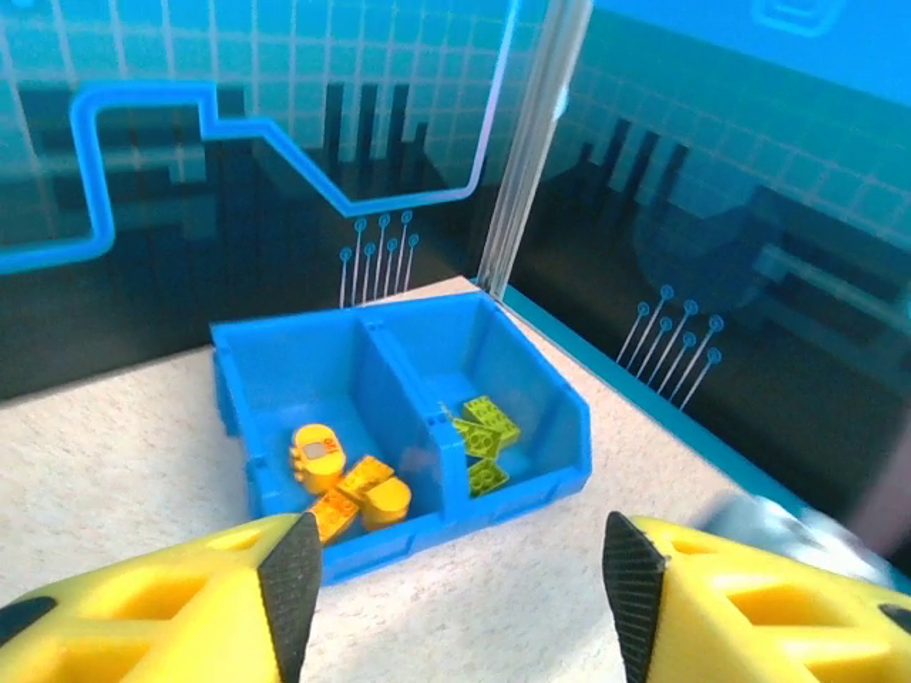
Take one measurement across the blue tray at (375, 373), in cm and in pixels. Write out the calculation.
Actual span ≈ 25.0 cm
Edge pixels: (371, 306), (444, 541)
Apparent span = √((444 - 371)² + (541 - 306)²) = 246 px
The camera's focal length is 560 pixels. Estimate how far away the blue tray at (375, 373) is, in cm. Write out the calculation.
Depth = focal length × actual span / apparent span = 560 × 25.0 / 246 = 56.9 cm
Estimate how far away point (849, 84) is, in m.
0.524
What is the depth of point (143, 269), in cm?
55.9
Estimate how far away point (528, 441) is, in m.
0.607
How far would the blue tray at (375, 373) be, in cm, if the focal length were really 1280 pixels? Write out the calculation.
Depth = focal length × actual span / apparent span = 1280 × 25.0 / 246 = 130.1 cm
